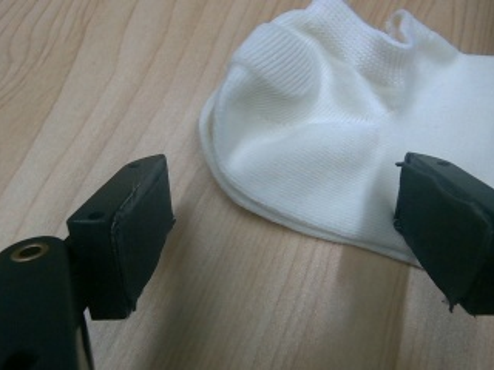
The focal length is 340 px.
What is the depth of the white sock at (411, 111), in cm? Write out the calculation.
True span: about 7.5 cm
Edges: (375, 250), (432, 33)
Apparent span = sqrt((432 - 375)^2 + (250 - 33)^2) = 224 px
Distance from the camera = focal length * true span / apparent span = 340 * 7.5 / 224 = 11.4 cm
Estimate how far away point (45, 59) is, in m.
0.129
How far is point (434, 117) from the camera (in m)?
0.110
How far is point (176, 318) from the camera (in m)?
0.092
